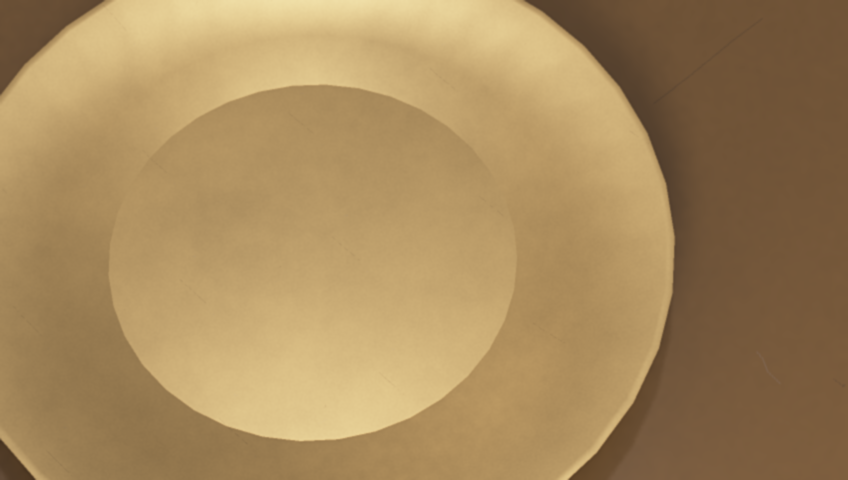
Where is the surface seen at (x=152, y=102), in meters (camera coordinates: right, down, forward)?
(-0.106, -0.054, 0.606)

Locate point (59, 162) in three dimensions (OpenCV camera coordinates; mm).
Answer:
(-137, -29, 586)

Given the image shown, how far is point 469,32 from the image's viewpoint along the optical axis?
617mm

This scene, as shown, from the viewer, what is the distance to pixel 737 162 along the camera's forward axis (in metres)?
0.609

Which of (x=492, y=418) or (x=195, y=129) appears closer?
(x=492, y=418)

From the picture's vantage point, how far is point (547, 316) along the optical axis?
22.19 inches

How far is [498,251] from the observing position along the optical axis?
58.2 centimetres

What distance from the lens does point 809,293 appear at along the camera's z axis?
0.581 meters

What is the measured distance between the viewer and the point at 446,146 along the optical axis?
0.604 meters

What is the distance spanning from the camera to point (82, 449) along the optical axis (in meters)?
0.524

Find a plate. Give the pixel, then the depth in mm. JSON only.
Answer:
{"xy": [323, 244], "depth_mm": 581}

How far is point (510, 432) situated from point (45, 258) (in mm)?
181

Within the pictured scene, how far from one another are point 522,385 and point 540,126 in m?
0.109

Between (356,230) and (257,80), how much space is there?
0.258 ft

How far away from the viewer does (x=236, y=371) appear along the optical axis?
0.555 meters

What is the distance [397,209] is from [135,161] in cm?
10.3

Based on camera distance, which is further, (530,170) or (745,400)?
(530,170)

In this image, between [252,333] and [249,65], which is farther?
[249,65]
